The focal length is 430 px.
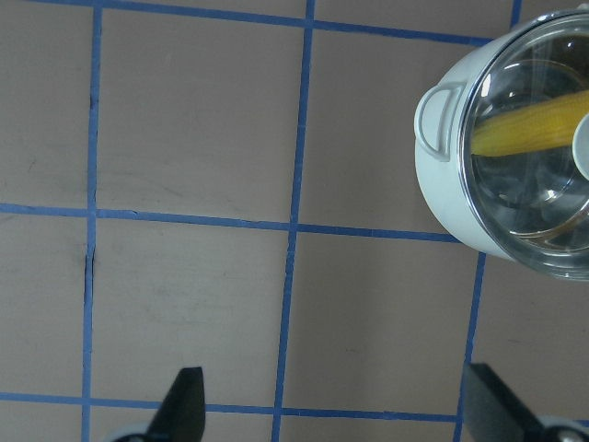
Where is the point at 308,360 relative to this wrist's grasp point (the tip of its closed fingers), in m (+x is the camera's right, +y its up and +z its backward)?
(0.001, -0.120, -0.381)

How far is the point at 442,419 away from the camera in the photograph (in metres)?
0.56

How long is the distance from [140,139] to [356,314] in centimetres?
33.8

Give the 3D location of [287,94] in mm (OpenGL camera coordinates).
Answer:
(-13, 148, -502)

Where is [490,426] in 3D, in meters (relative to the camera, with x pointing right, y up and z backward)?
(0.056, -0.061, -0.125)

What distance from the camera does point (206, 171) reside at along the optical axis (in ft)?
1.67

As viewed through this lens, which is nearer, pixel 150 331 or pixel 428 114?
pixel 428 114

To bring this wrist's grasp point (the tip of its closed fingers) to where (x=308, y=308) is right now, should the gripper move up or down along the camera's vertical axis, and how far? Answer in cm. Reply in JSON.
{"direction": "down", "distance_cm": 5.1}

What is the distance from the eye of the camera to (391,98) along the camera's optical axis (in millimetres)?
509

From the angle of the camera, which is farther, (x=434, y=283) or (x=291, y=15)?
(x=434, y=283)

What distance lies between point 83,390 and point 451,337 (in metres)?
0.47

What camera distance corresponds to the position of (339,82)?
503 millimetres

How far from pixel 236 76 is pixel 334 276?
26.7cm

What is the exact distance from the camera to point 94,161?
0.50 m

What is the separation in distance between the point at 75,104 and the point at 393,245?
0.41m

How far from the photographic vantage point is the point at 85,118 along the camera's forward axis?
1.618ft

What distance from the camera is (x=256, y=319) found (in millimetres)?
532

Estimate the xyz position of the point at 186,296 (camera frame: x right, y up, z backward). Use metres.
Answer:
(-0.138, -0.093, -0.524)

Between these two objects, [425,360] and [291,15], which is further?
[425,360]

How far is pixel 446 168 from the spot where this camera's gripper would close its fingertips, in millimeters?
298

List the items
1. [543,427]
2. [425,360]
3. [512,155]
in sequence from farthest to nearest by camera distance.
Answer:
[425,360] > [512,155] > [543,427]

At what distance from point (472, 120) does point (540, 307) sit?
0.30 metres

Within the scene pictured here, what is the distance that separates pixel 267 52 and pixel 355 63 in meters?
0.10

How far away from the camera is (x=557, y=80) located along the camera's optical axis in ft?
1.52

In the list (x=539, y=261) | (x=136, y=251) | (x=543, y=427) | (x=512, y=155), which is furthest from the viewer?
(x=136, y=251)

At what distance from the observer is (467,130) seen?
1.257ft

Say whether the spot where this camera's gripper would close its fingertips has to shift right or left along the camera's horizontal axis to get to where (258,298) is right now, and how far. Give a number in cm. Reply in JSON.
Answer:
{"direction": "left", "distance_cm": 6.2}
